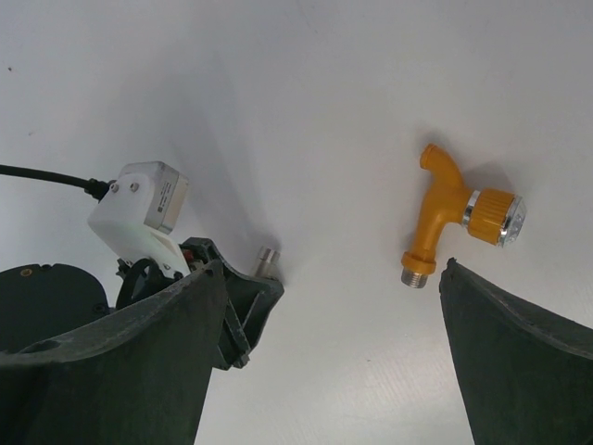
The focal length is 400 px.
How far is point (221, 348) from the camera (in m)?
0.281
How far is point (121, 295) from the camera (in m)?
0.270
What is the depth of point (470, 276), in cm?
12.3
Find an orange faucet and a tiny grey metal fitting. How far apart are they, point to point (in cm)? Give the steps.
Orange faucet: pixel (488, 210), depth ≈ 27.3 cm
Tiny grey metal fitting: pixel (414, 280), depth ≈ 31.1 cm
Gap in the image plane ≈ 6.8 cm
Depth gap = 31.1 - 27.3 = 3.8 cm
Distance = √(gap in the image plane² + depth gap²) = √(6.8² + 3.8²) = 7.8 cm
